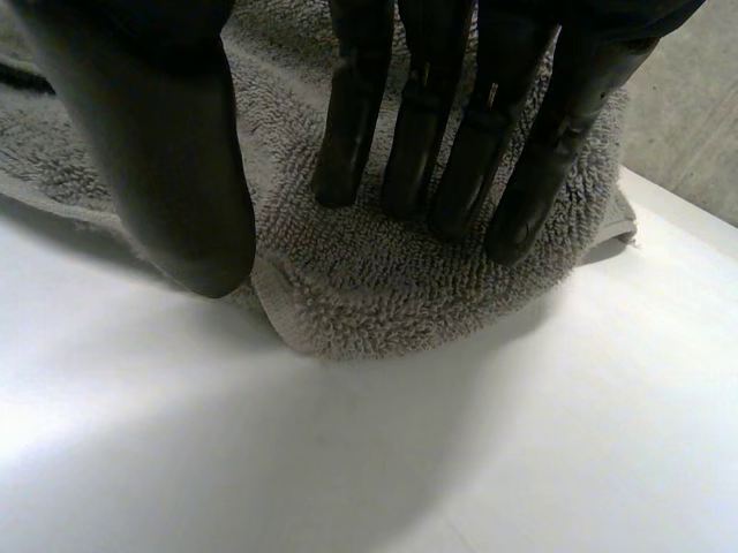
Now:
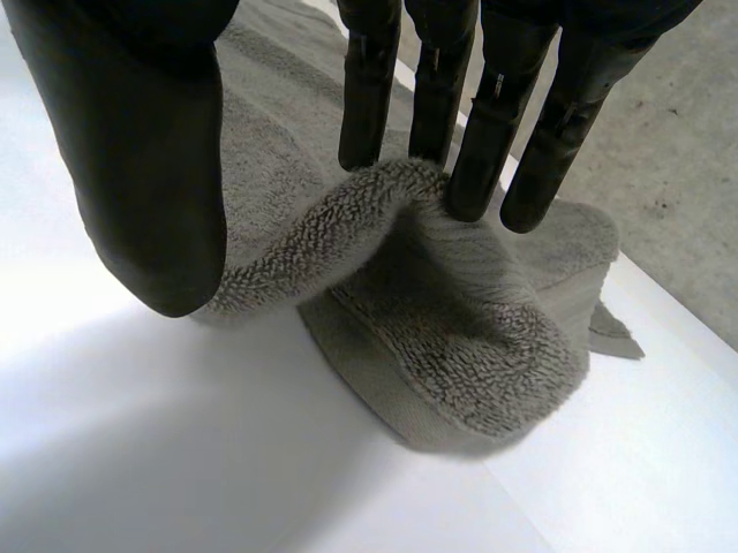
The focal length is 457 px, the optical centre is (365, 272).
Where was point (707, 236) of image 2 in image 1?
out of view
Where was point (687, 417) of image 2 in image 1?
out of view
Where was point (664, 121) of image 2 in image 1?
out of view
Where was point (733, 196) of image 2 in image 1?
out of view
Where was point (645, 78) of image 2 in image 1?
out of view
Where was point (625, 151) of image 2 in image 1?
out of view
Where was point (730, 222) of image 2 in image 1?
out of view
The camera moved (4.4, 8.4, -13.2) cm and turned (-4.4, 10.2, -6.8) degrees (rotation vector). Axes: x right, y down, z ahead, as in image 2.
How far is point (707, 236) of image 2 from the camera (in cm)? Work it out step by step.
Same point in image 1: out of view, so can't triangulate
Depth by eye ~ 56.2 cm
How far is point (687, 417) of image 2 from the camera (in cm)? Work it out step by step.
Same point in image 1: out of view, so can't triangulate
Depth by eye ~ 39.5 cm
